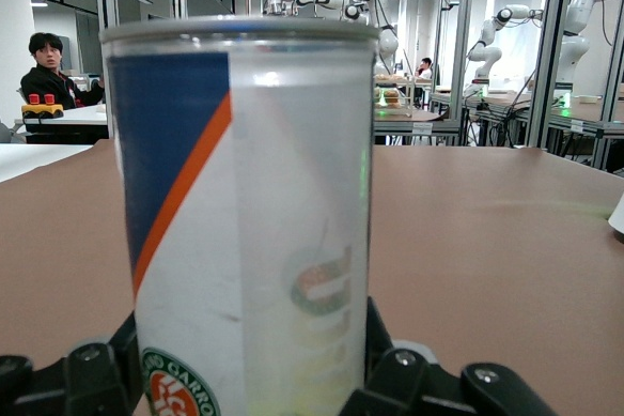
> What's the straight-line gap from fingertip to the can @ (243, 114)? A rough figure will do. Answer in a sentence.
The Euclidean distance from the gripper fingertips to the can is 109 mm.
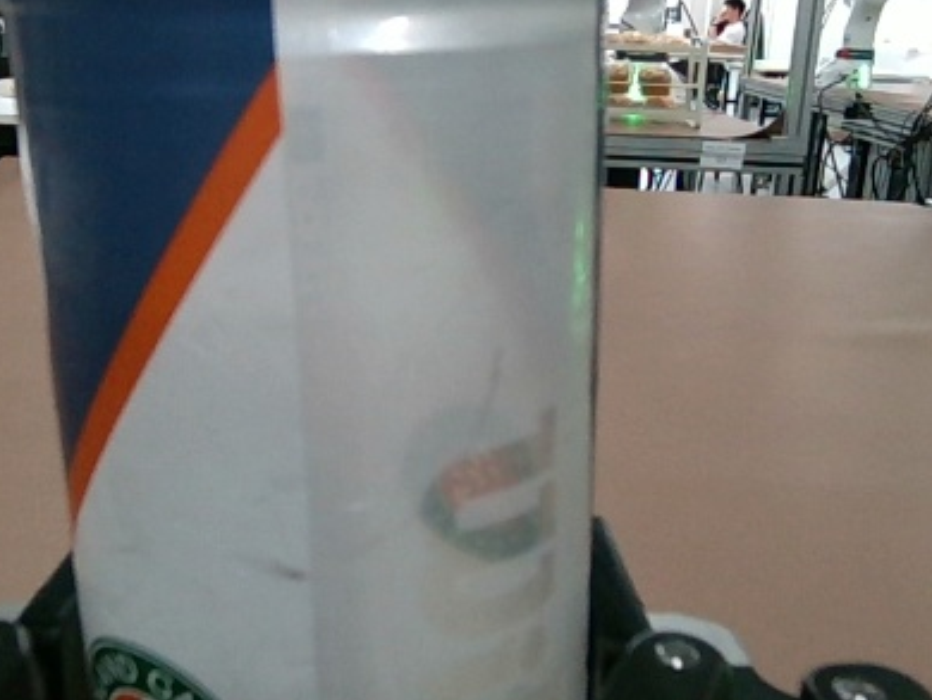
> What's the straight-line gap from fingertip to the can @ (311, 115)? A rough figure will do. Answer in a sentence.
The Euclidean distance from the gripper fingertips to the can is 109 mm.
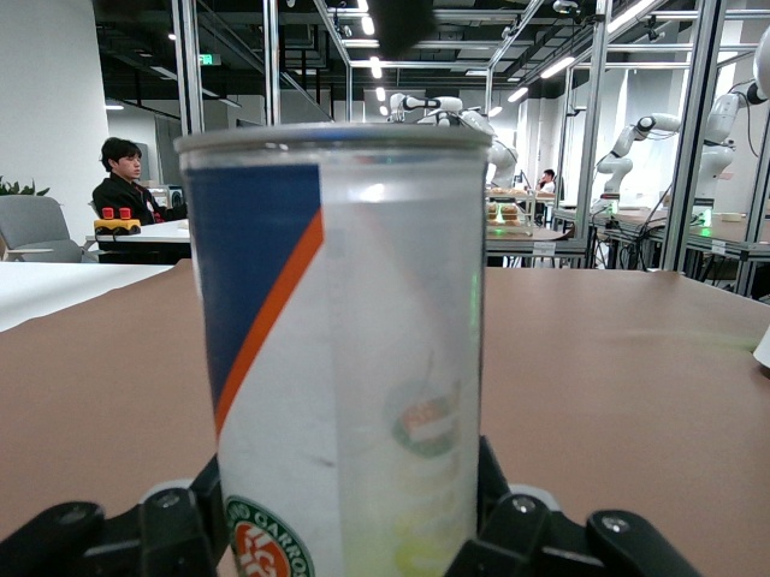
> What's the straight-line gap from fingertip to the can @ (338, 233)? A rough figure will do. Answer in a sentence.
The Euclidean distance from the gripper fingertips to the can is 109 mm.
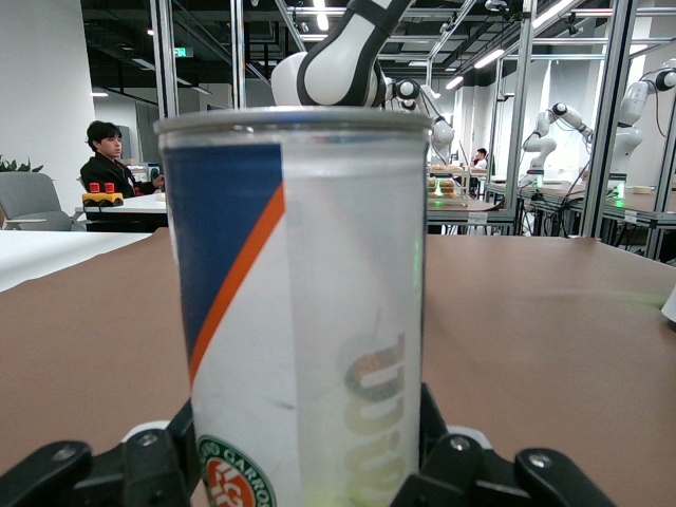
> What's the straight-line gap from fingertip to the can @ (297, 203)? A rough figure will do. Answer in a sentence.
The Euclidean distance from the gripper fingertips to the can is 109 mm.
